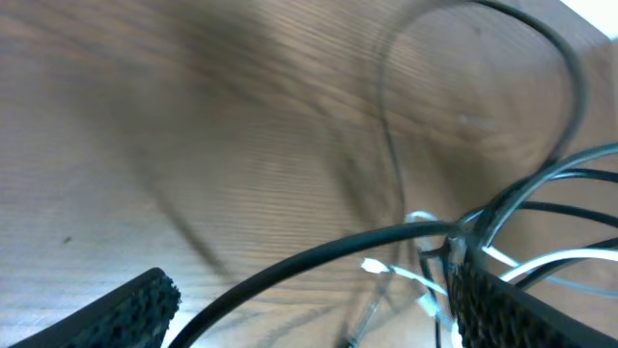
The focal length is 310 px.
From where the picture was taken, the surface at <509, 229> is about 46 cm away.
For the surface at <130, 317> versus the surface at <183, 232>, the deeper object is the surface at <183, 232>.
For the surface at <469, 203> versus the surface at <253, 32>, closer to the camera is the surface at <253, 32>.
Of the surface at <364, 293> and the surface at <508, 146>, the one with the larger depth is the surface at <508, 146>.
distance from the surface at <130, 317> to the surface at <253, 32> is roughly 27 cm
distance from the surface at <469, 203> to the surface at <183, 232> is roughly 36 cm
